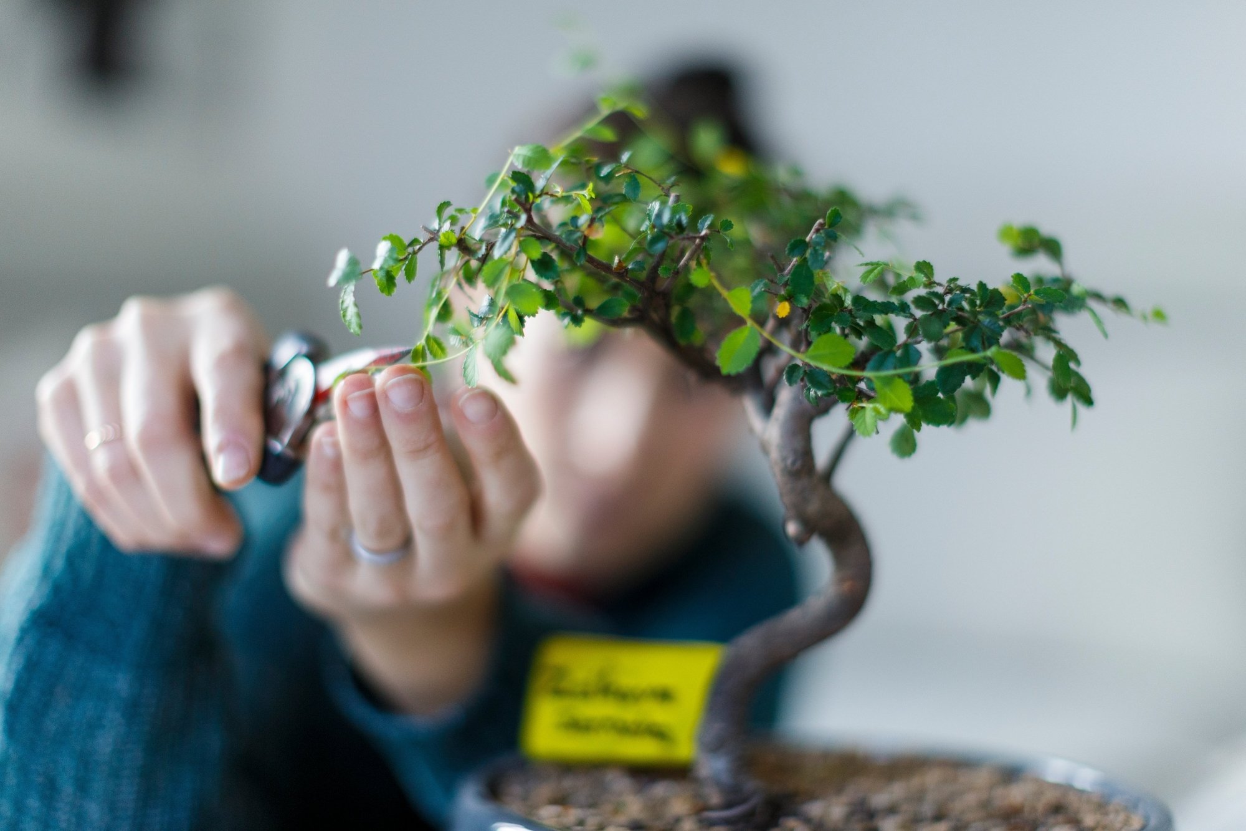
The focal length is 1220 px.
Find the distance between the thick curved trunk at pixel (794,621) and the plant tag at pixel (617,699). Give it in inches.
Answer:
It comes to 4 in.
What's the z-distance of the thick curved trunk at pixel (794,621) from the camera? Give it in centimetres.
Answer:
Depth: 49 cm.
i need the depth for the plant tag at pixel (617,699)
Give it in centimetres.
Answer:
56 cm, roughly.
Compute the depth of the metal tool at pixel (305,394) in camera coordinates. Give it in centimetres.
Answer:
Somewhere near 49 cm.
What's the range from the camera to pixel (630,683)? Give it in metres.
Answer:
Pixel (630,683) sits about 0.56 m away.
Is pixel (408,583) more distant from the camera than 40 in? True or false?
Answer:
false
